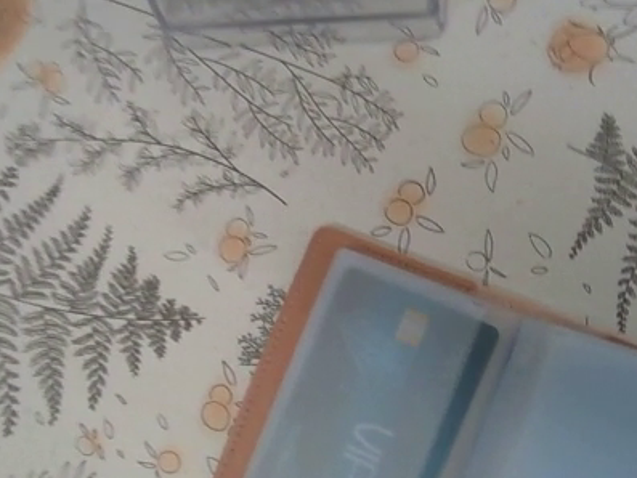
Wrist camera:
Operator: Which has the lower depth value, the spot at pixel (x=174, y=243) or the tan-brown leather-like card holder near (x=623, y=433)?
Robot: The tan-brown leather-like card holder near (x=623, y=433)
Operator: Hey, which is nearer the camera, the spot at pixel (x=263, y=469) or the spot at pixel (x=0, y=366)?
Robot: The spot at pixel (x=263, y=469)
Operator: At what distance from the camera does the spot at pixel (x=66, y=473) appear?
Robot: 23.1 cm
